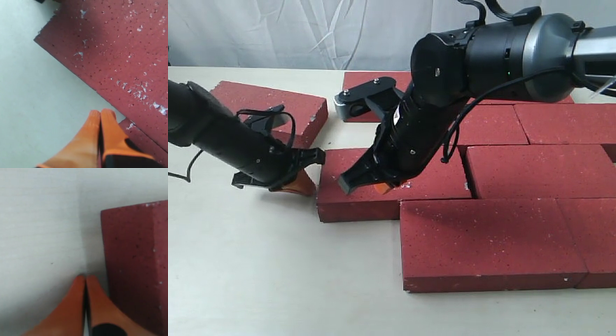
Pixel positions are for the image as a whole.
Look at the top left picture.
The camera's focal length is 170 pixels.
For the fingers to line up with the brick at (137, 59), the hand should shift 36 millimeters to the right.
The brick at (137, 59) has a depth from the camera of 165 millimeters.
